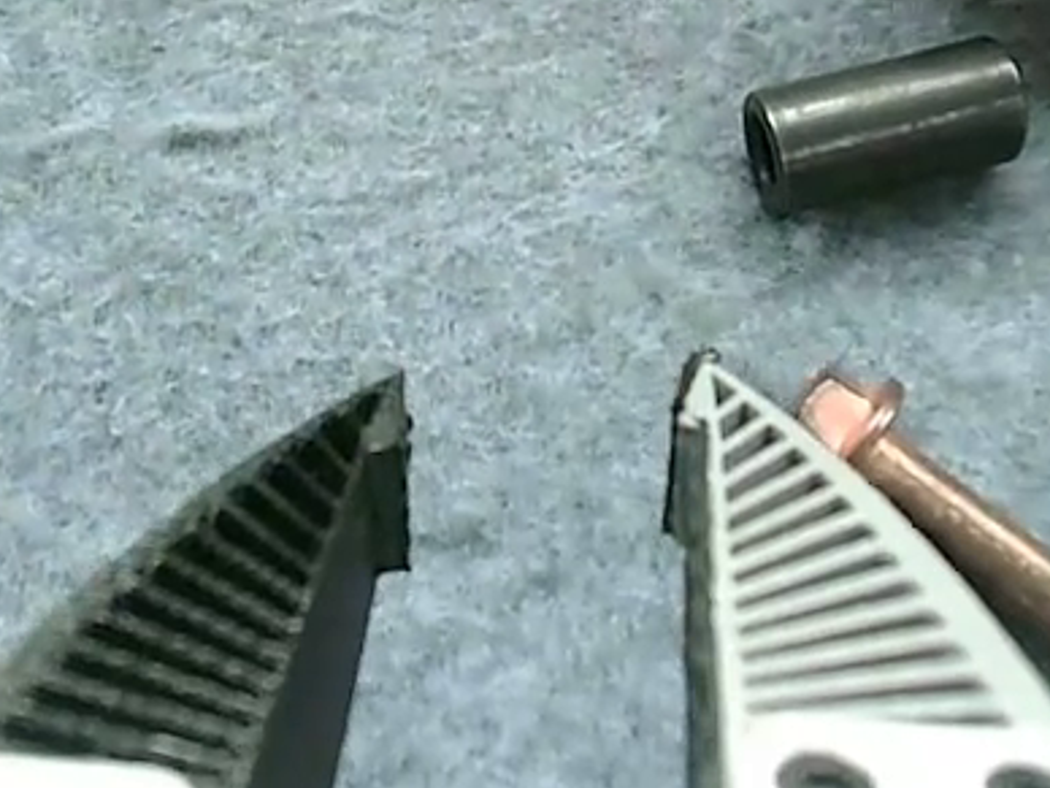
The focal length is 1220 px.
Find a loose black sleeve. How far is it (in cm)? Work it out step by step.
Pixel: (886, 123)
Endpoints: (874, 62), (900, 181)
Size in pixels = √((900 - 874)² + (181 - 62)²) = 122 px
Physical size ≈ 1.7 cm
Distance = focal length · physical size / size in pixels = 1220 · 1.7 / 122 = 17.0 cm
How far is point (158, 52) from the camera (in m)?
0.195
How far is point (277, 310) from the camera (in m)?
0.178
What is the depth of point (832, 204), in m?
0.175
